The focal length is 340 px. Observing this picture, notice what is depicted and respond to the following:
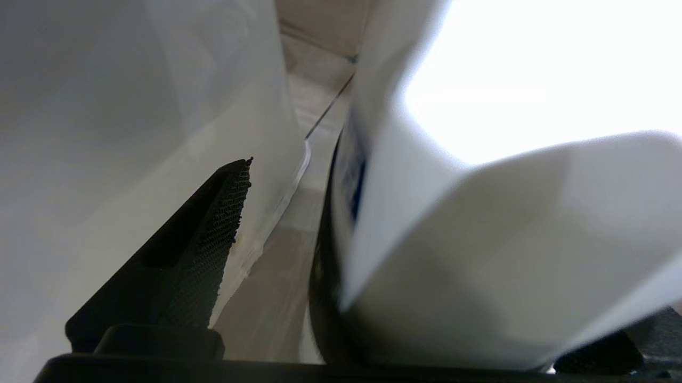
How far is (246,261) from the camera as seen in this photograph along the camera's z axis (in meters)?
0.27

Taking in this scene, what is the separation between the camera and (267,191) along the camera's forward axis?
308 mm

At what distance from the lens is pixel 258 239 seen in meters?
0.28

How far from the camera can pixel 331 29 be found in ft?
1.52
